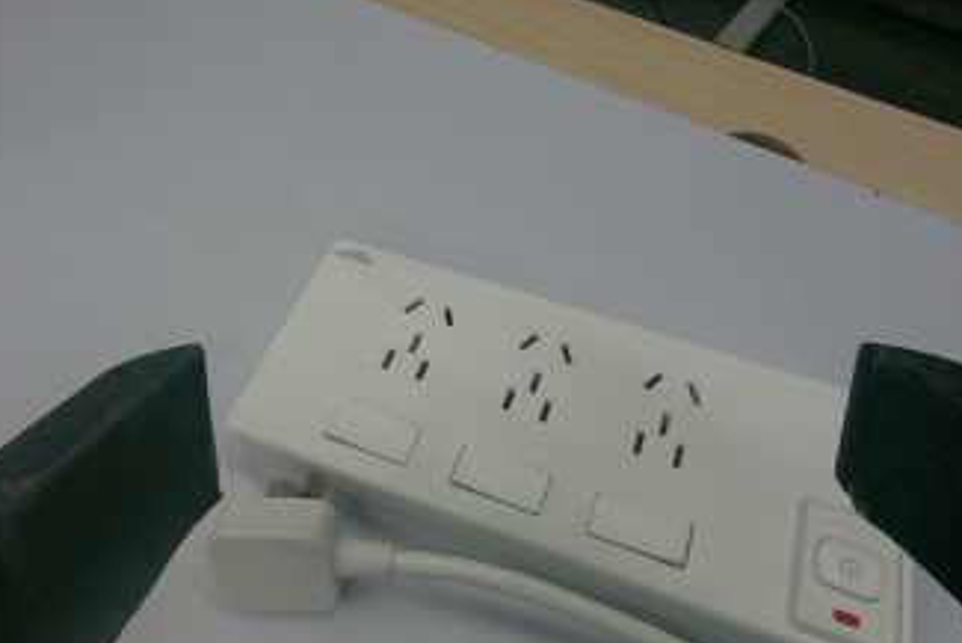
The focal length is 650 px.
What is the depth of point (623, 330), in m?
0.229
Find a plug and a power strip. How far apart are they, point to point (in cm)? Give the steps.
Plug: at (279, 552), depth: about 18.4 cm
Power strip: at (563, 460), depth: about 20.3 cm
Difference in the image plane: about 8.7 cm
Depth difference = 20.3 - 18.4 = 1.9 cm
Total distance = sqrt(difference in the image plane^2 + depth difference^2) = sqrt(8.7^2 + 1.9^2) = 8.9 cm
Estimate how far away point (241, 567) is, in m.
0.188
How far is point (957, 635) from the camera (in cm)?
19.5
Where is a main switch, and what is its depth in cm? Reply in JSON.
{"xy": [853, 585], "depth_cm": 17.9}
